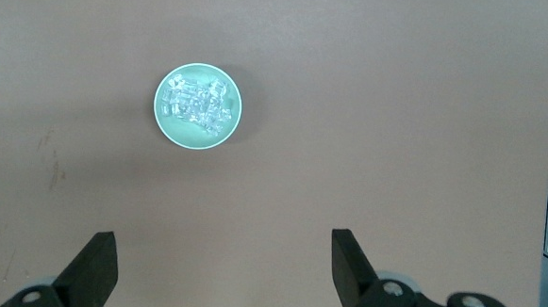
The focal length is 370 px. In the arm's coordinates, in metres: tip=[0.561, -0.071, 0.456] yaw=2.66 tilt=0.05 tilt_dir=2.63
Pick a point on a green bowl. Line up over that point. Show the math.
Green bowl: at (190, 136)
Going straight down, the gripper lands at: (225, 109)
Gap right in the image ≈ -0.057 m
Gap up in the image ≈ -0.042 m
Image right, in the arm's axes = (cos(yaw), sin(yaw)) = (cos(2.66), sin(2.66)) = (-0.886, 0.463)
Image up, in the arm's axes = (-sin(yaw), cos(yaw)) = (-0.463, -0.886)
Move = gap right × image right + gap up × image up = -0.057 × (-0.886, 0.463) + (-0.042) × (-0.463, -0.886) = (0.070, 0.011) m
Goal = tip + move = (0.561, -0.071) + (0.070, 0.011) = (0.631, -0.060) m
Distance to move = √(0.070² + 0.011²) = 0.071 m
Already lined up (within 0.02 m)? 0.071 ≥ 0.02, so no
